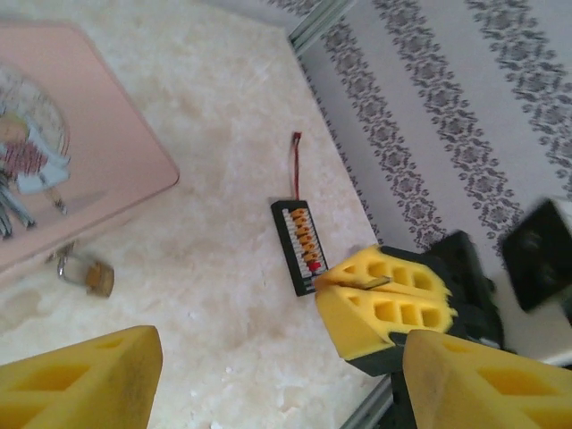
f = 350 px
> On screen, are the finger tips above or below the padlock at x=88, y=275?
Below.
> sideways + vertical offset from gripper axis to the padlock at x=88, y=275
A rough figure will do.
Left 173 millimetres / down 111 millimetres.
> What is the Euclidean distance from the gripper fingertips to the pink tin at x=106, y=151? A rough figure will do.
264 millimetres.
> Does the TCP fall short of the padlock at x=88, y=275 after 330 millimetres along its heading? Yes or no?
No.
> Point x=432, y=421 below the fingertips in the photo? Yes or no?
Yes.
